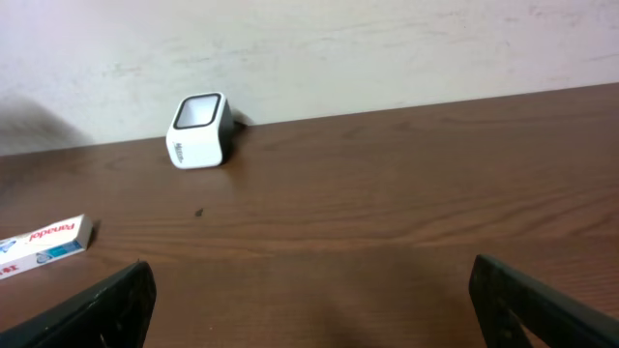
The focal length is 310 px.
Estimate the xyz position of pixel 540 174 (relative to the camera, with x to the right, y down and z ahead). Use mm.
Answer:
(277, 2, 369)

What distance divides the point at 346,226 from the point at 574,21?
0.51m

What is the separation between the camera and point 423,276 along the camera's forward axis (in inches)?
10.89

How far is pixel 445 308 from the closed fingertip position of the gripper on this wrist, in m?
0.20

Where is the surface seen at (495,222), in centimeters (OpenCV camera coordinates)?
(19.1, 5.1, 31.6)

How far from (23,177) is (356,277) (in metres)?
0.67

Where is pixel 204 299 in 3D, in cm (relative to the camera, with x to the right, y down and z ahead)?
(-9.6, 11.9, 29.3)

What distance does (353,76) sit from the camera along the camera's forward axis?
56.6 cm

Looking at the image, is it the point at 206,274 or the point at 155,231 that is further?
the point at 155,231

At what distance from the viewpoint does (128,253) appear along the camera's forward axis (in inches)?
14.34

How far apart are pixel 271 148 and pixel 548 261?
397mm

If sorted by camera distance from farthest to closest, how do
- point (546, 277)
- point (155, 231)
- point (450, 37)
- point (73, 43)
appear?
point (73, 43), point (450, 37), point (155, 231), point (546, 277)

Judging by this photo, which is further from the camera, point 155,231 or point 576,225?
point 155,231

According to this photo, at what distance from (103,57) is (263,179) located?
405mm

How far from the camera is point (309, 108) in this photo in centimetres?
60.5

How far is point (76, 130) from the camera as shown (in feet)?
2.19

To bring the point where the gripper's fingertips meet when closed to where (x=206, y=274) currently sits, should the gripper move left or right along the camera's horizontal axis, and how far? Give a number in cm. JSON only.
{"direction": "left", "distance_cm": 10.2}

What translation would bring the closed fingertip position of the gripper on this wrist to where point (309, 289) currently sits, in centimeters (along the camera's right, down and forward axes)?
(0.2, 7.1, 19.0)

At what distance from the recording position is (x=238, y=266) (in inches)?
12.66

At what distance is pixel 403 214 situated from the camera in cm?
34.9

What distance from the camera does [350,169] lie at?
44.1 cm

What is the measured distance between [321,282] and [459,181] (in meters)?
0.22

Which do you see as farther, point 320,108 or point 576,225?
point 320,108

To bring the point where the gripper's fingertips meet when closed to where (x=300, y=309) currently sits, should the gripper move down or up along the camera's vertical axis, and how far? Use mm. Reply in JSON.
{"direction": "down", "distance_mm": 83}

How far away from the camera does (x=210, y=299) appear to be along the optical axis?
0.29 metres

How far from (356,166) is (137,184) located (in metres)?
0.35

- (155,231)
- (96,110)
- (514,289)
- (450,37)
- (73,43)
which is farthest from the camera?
(96,110)
